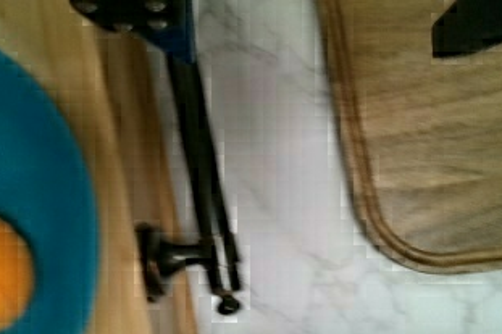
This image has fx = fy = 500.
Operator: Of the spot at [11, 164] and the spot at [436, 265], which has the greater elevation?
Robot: The spot at [11, 164]
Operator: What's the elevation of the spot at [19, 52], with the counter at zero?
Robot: 13.3 cm
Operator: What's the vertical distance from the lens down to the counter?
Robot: 39.6 cm
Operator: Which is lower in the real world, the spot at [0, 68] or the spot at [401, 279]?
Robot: The spot at [401, 279]
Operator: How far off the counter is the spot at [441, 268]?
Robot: 1.6 cm
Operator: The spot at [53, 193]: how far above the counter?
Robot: 14.4 cm
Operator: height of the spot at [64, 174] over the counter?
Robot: 14.9 cm
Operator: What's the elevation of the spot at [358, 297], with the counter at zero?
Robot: 0.0 cm
